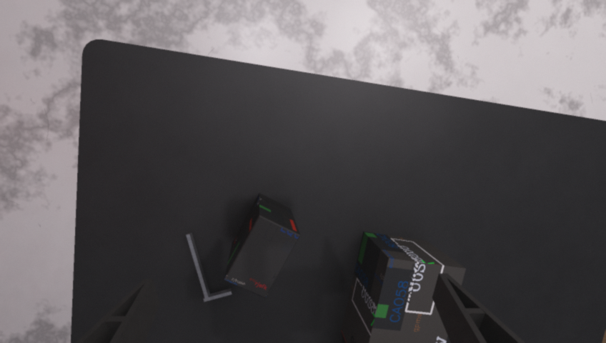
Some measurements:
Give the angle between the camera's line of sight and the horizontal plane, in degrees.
78 deg
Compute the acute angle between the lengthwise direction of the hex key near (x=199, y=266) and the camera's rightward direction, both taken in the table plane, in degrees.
78 deg
